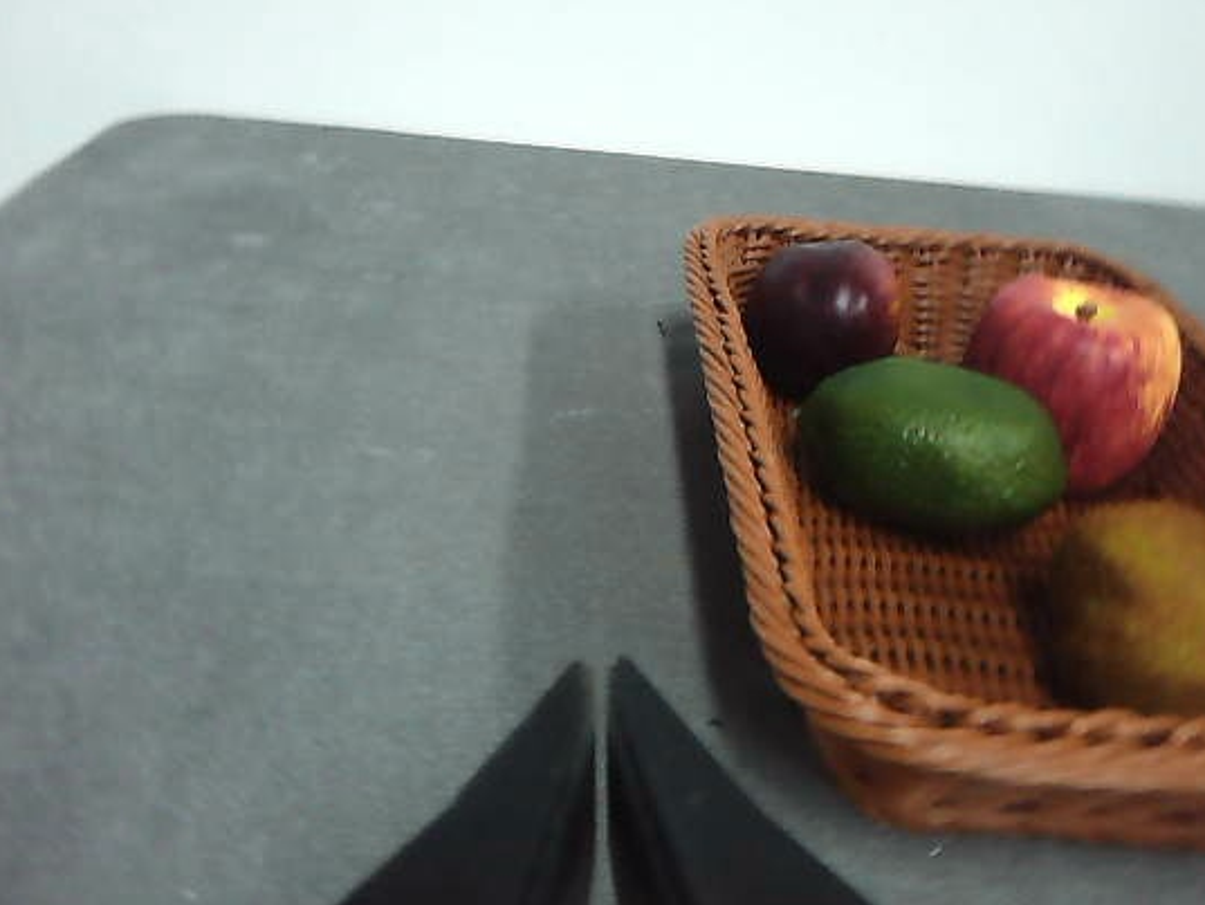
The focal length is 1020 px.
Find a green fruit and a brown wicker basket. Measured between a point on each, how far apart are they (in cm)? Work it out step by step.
Green fruit: at (932, 445), depth ≈ 31.8 cm
Brown wicker basket: at (891, 634), depth ≈ 30.0 cm
Gap in the image plane ≈ 5.8 cm
Depth gap = 31.8 - 30.0 = 1.8 cm
Total distance = √(gap in the image plane² + depth gap²) = √(5.8² + 1.8²) = 6.1 cm
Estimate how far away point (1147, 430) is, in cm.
34.5
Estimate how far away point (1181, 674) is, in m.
0.253
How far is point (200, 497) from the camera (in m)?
0.335
